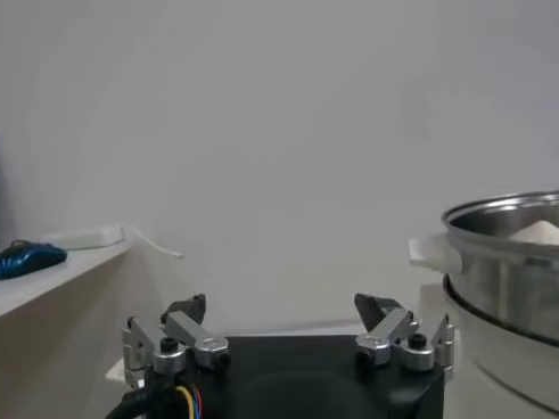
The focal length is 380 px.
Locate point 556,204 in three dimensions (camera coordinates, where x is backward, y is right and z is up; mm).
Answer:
(-458, 330, 6)

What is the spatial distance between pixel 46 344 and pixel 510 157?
94.1cm

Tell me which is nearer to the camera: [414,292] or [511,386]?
[511,386]

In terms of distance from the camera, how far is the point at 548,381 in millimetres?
279

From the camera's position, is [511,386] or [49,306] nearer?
[511,386]

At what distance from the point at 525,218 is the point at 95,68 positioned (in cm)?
71.1

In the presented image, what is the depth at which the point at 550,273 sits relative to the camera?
0.863 ft

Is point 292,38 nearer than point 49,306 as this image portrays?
Yes

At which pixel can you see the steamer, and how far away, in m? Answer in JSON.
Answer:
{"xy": [532, 268], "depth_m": 0.273}

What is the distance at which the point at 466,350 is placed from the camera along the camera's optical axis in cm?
36.8

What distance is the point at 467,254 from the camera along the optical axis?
331 mm

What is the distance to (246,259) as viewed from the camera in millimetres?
688

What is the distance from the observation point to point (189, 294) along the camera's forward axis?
704mm

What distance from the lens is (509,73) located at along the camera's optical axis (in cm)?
62.4

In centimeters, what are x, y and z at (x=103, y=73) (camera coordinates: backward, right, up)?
(-66.0, -31.9, 24.5)

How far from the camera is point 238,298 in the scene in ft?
2.29

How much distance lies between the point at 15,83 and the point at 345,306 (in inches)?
29.07

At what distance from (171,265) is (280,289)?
0.21 meters
